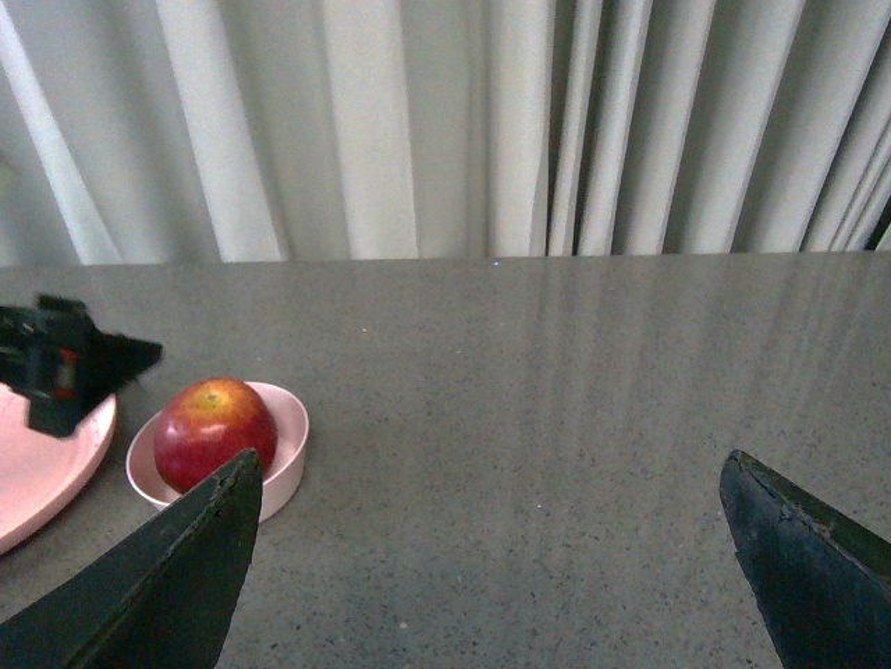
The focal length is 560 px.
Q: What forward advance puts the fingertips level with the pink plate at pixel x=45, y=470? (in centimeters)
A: 23.1 centimeters
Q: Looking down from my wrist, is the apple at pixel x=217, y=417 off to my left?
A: yes
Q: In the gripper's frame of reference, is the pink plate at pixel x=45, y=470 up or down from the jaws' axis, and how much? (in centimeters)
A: down by 22.0 centimeters
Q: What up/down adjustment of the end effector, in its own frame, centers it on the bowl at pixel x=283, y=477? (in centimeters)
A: down by 19.2 centimeters
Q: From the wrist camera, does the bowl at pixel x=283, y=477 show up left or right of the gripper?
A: left
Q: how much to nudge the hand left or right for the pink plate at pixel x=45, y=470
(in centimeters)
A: left by 31.0 centimeters
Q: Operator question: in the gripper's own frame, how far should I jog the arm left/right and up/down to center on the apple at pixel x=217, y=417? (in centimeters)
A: left by 15.4 centimeters and down by 14.9 centimeters
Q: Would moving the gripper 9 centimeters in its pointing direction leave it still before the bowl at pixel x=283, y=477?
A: yes
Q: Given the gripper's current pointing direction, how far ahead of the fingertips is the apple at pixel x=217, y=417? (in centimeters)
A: 20.5 centimeters
